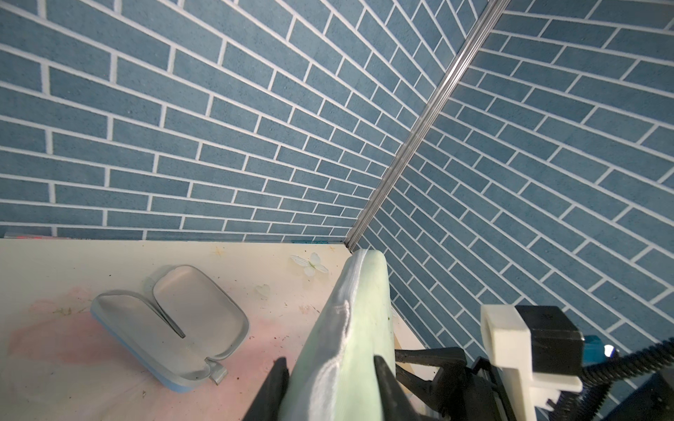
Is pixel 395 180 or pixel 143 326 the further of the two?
pixel 395 180

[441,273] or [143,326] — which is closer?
[143,326]

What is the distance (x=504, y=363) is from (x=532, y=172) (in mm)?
563

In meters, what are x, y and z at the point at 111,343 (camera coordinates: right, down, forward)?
(-0.297, 0.149, 0.320)

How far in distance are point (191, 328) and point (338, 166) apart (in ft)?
1.580

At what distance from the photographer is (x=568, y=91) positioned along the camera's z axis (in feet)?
1.677

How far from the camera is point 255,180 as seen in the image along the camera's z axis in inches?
21.27

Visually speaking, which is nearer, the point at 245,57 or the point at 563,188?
the point at 245,57

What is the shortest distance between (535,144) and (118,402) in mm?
859

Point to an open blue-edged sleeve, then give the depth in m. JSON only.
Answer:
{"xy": [171, 320], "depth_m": 0.375}

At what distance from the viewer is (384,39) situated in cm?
50.3

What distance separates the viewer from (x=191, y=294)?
42.5cm

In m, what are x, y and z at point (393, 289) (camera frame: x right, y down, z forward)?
(0.211, 0.198, 0.783)

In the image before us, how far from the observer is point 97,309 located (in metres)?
0.301

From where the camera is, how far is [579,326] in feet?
1.594

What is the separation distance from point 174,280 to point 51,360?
167 millimetres

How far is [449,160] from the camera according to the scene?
0.675 metres

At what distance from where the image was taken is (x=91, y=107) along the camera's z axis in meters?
0.335
